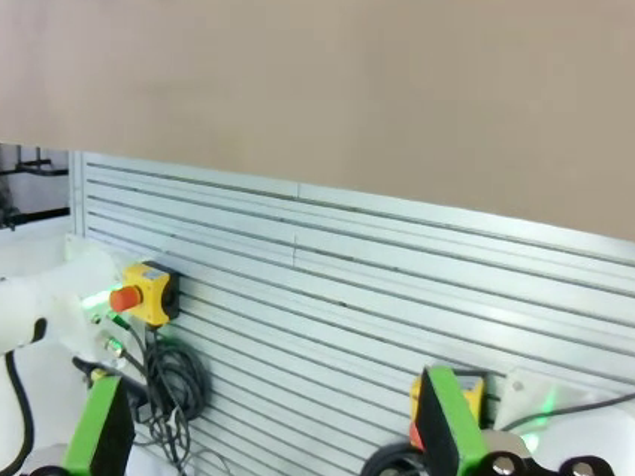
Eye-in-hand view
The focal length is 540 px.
Q: Does the camera see the point at (60,285) from a shorter distance than the point at (392,358)? Write 1 for yes and 0 for no.
A: 0
Q: Is the point at (253,358) farther from the camera than the point at (387,255)? Write 1 for yes and 0 for no.
A: 1
Q: What's the 3D distance the point at (253,358) to the point at (96,318)? Write numbers in words.
A: twenty-eight centimetres
Q: Could you work out the distance between the point at (387,255) and the point at (392,358)? Write numbers in words.
A: thirteen centimetres
Q: What depth would a depth sensor at the camera report for the point at (502,114)? Write numbers in words.
A: thirty-nine centimetres
Q: Tell me the distance from the viewpoint to the point at (96,318). Write numbers in words.
A: eighty-four centimetres
